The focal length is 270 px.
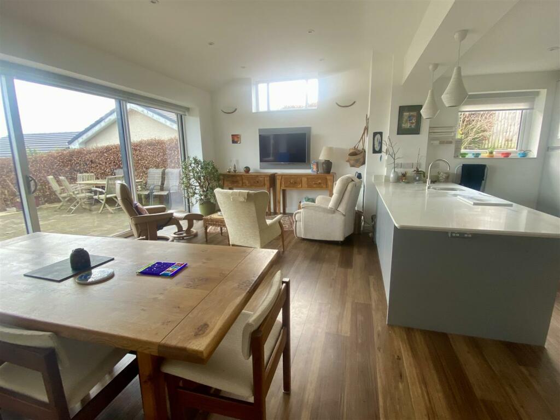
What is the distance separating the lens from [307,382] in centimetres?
148

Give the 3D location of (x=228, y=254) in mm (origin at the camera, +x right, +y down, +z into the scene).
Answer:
(-278, 243, 1445)

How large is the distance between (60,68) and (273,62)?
2.81 m

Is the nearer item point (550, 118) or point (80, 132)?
point (80, 132)

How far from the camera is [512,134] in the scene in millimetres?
4293

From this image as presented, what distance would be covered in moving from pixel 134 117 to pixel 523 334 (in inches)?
198

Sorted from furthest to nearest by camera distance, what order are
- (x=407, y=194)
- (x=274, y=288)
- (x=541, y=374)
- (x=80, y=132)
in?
(x=80, y=132) > (x=407, y=194) > (x=541, y=374) > (x=274, y=288)

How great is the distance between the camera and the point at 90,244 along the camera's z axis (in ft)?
5.35

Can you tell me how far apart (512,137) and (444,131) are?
1206mm

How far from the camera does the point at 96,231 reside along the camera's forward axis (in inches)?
146

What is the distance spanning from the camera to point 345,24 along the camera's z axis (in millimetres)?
3064

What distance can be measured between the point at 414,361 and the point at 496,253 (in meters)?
0.84

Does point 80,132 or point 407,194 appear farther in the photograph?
point 80,132

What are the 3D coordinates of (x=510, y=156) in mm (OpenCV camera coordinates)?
(3699, -864, 4262)

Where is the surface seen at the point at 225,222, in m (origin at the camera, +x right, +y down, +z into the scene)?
(-0.66, 0.16, 3.23)

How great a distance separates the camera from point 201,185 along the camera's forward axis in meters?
5.16

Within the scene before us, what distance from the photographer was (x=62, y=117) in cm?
318

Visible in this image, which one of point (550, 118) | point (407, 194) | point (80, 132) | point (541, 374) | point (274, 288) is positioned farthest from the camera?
point (550, 118)

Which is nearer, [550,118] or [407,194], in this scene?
[407,194]

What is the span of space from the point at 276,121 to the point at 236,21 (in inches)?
99.2

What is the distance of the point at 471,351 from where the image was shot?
168 cm

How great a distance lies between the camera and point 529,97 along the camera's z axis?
13.3ft

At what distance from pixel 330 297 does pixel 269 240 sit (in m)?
1.05
